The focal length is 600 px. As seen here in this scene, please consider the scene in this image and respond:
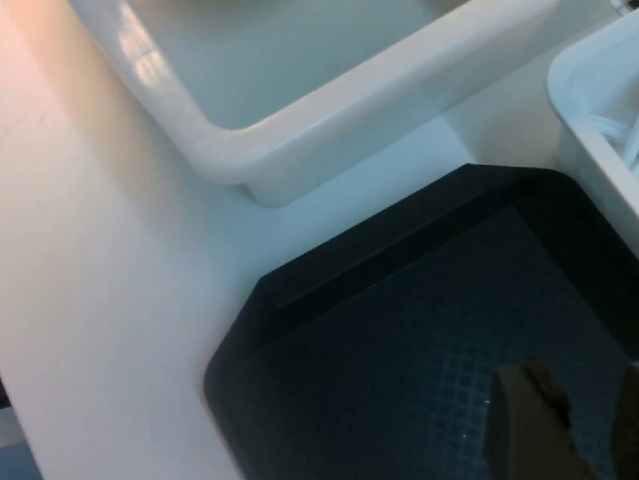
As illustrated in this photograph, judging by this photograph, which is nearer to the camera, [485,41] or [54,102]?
[485,41]

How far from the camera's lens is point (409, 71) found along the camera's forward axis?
33.2cm

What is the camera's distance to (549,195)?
0.442 metres

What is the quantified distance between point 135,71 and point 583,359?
336 millimetres

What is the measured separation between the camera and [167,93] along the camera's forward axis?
32.5 cm

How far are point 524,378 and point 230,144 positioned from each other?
24.1 centimetres

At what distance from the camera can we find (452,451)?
1.277ft

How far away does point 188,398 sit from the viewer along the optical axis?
413 millimetres

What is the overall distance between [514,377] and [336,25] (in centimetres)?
45.9

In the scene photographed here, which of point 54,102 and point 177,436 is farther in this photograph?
point 54,102

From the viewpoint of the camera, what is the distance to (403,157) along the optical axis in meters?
0.469

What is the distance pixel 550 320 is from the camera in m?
0.415

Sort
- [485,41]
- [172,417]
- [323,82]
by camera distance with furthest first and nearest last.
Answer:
[323,82] > [172,417] > [485,41]

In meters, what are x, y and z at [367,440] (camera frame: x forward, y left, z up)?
(0.395, -0.031, -0.132)

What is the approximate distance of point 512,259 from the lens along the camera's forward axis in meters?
0.432

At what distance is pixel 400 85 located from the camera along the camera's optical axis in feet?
1.099

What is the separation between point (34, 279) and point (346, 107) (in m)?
0.272

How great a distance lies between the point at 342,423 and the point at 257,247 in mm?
140

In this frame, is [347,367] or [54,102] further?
[54,102]

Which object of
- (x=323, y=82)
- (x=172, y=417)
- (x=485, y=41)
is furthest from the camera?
(x=323, y=82)

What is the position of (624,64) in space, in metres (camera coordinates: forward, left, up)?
(0.415, -0.213, 0.123)

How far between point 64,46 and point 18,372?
270 millimetres

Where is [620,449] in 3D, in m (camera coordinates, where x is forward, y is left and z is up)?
(0.104, -0.053, -0.037)
